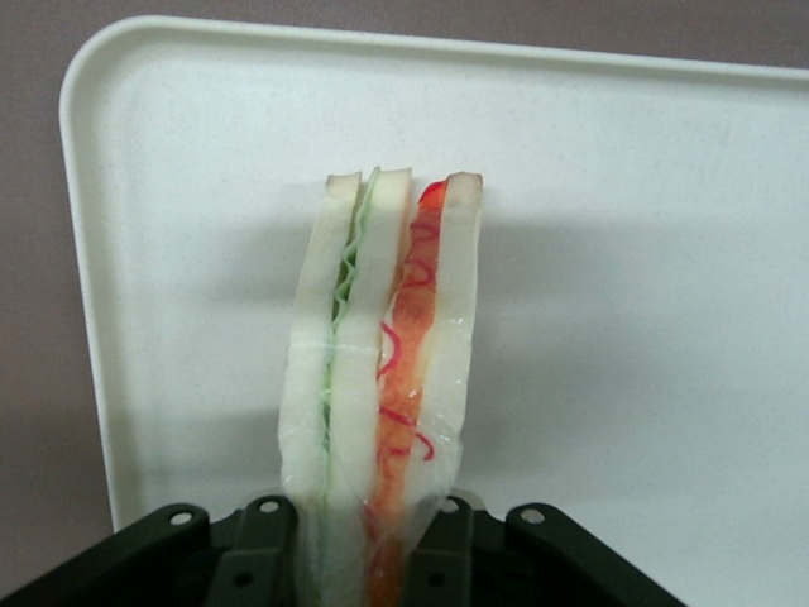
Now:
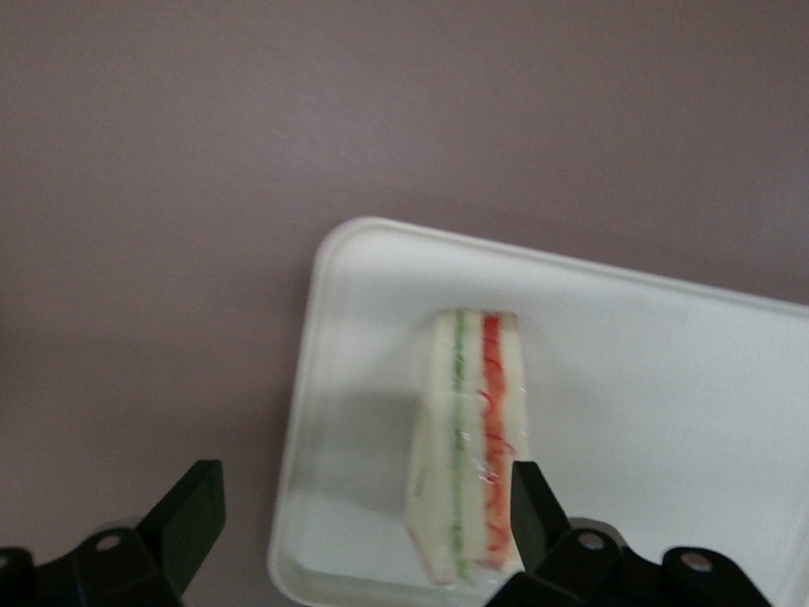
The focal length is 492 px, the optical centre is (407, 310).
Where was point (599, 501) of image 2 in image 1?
[619, 460]
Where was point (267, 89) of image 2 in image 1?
out of view
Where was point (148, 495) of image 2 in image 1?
out of view
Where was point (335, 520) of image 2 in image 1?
hidden
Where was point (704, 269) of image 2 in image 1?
[754, 61]
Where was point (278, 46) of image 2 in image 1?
out of view
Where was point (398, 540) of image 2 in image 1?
hidden
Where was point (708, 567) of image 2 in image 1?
on the gripper
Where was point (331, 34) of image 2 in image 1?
out of view
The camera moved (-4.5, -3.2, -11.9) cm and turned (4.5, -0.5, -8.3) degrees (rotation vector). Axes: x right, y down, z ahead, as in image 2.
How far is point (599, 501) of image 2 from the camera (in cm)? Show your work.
Same point in image 1: (619, 460)
Lens distortion: small
Corrected for the turn = (619, 460) rotated by (-4.5, 0.5, 8.3) degrees = (603, 535)
Disparity in y = 535 - 501 = 34 px
Pixels from centre = 535 - 310 = 225 px
Depth = (focal length · move down - pixels from centre · move ahead) / disparity = (492 · (-3.2) - 225 · (-11.9)) / 34 = (-1574.4 - (-2677.5)) / 34 = 1103.1 / 34 = 32.4 cm
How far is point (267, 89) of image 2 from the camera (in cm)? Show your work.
Same point in image 1: out of view, so can't triangulate
Estimated depth ≈ 27.2 cm
